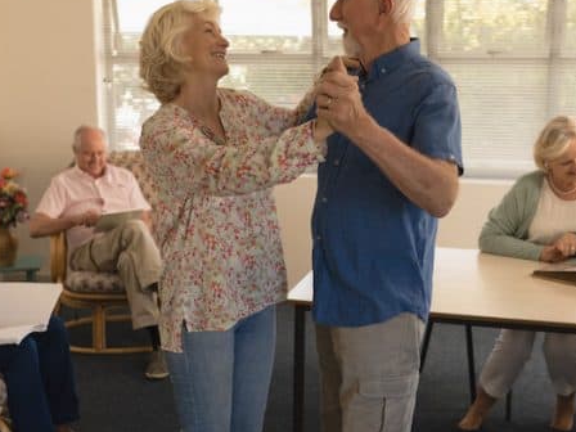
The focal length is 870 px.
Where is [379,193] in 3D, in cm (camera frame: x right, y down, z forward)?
(20, -5, 191)

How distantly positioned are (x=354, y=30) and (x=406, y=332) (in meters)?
0.69

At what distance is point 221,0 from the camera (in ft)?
17.6

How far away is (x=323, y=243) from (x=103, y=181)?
110 inches

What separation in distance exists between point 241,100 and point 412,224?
1.82 feet

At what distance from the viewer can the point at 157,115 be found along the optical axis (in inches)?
78.7

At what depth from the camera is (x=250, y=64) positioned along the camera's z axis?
213 inches

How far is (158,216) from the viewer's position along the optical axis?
2.10 meters

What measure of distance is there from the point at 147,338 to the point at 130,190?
2.61ft

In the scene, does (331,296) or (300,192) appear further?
(300,192)

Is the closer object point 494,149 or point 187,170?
point 187,170

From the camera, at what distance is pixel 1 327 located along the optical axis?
10.4 feet

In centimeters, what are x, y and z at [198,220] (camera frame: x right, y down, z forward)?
(-21, 1, 200)

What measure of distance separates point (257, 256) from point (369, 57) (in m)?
0.53

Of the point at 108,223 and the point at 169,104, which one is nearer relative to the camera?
the point at 169,104

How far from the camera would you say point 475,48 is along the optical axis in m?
5.08

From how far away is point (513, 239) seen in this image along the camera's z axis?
3.41m

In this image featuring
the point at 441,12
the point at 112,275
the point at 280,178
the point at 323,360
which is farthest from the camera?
the point at 441,12

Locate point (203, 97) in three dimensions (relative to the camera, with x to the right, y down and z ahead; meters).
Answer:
(-0.20, -0.28, 2.07)

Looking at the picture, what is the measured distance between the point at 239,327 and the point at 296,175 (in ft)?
1.60

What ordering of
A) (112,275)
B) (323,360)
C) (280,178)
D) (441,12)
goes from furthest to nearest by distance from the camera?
1. (441,12)
2. (112,275)
3. (323,360)
4. (280,178)

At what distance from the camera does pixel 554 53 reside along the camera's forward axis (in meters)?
4.97

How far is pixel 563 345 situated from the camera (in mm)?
3371
